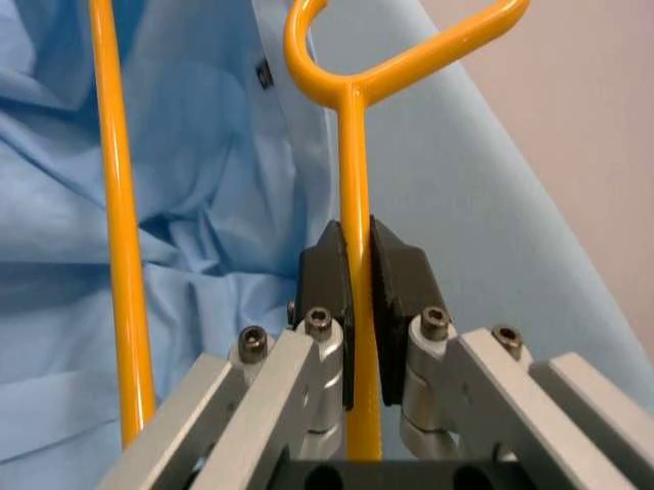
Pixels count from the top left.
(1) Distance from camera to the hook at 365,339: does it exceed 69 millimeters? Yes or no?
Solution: Yes.
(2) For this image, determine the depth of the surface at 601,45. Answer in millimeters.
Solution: Around 455 millimeters.
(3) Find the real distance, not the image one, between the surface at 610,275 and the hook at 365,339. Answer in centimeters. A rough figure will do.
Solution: Around 55 centimeters.
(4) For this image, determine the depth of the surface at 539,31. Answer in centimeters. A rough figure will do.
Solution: Around 48 centimeters.
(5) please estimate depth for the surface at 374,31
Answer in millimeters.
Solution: Around 451 millimeters.
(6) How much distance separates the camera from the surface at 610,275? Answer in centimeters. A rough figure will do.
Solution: Around 48 centimeters.
